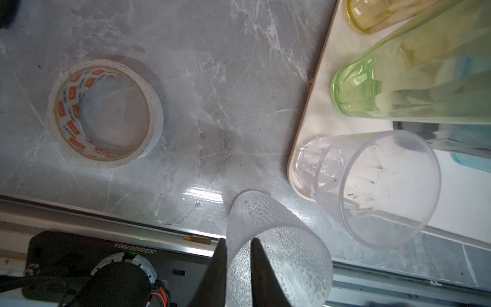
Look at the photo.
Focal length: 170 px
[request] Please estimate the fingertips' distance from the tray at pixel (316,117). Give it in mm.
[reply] Roughly 169 millimeters
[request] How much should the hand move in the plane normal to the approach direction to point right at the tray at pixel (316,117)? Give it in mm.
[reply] Right by 94 millimeters, up by 29 millimeters
